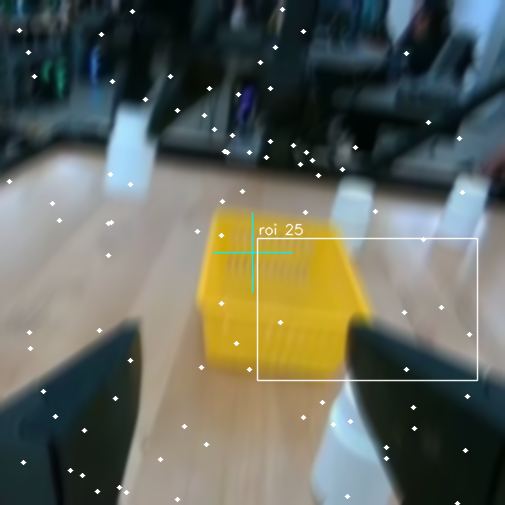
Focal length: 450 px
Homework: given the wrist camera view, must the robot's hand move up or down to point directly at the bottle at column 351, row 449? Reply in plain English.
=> Go down.
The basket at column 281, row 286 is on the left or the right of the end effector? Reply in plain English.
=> right
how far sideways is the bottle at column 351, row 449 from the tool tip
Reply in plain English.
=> That's 6.2 centimetres right.
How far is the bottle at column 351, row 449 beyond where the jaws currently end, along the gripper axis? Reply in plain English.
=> Roughly 7.5 centimetres.
